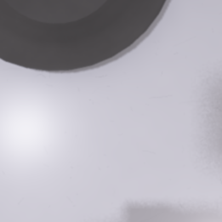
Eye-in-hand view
Depth of the surface at (30,66) from the viewer? Answer: roughly 25.7 cm
The surface at (171,28) is how far from the camera? Answer: roughly 28.8 cm
Depth estimate for the surface at (14,149), please. Answer: roughly 27.2 cm
What is the distance between the surface at (171,28) and the surface at (62,99), measured point to point? Answer: roughly 11.2 cm
is the surface at (62,99) further away than 20 cm from cam
Answer yes or no. Answer: yes
What's the length of the vector from the surface at (14,149) to the surface at (30,66)? Answer: roughly 7.1 cm
